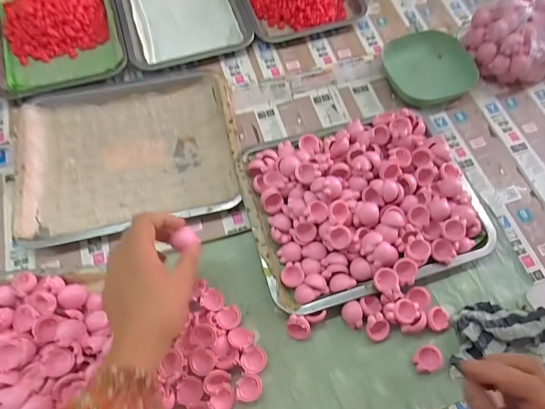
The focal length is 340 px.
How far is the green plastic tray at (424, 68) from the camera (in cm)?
59.1
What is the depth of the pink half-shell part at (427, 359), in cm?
40.9
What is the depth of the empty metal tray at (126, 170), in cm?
52.1
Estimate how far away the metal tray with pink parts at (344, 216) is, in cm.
47.4
